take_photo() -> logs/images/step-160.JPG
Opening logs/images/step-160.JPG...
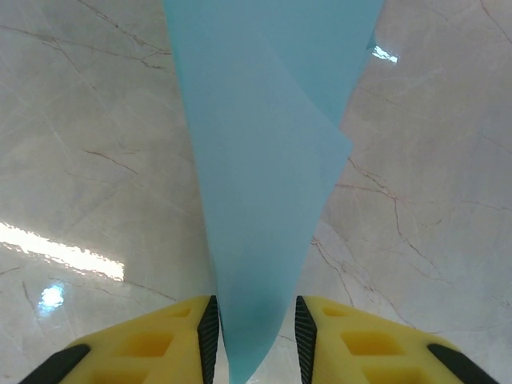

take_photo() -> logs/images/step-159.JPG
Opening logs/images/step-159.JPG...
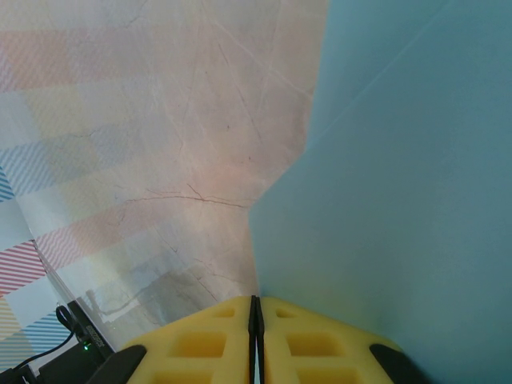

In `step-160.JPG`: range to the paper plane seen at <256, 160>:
4.5 inches
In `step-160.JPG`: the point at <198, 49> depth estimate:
4.2 inches
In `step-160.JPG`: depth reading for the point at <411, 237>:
5.2 inches
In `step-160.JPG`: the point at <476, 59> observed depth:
5.0 inches
